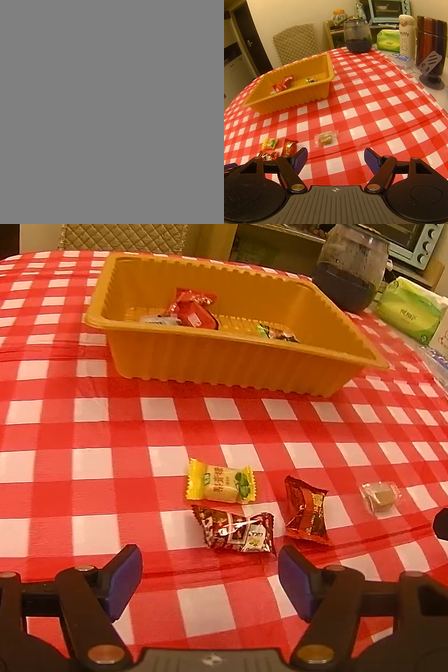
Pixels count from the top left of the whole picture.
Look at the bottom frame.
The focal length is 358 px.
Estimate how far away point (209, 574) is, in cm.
19.9
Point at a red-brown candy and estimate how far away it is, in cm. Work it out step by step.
Position in the image: (307, 510)
Endpoints: (285, 510), (323, 510)
Size in pixels = 323 − 285 = 38 px
True size ≈ 2.6 cm
Depth = focal length × true size / size in pixels = 358 × 2.6 / 38 = 24.5 cm
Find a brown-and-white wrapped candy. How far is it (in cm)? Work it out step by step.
Position in the image: (237, 534)
Endpoints: (200, 526), (274, 534)
Size in pixels = √((274 − 200)² + (534 − 526)²) = 74 px
True size ≈ 4.4 cm
Depth = focal length × true size / size in pixels = 358 × 4.4 / 74 = 21.3 cm
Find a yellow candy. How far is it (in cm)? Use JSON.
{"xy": [221, 488], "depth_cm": 23.0}
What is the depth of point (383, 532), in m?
0.247
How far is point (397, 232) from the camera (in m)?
1.036
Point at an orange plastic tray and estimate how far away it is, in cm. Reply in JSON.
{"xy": [336, 337], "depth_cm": 36.4}
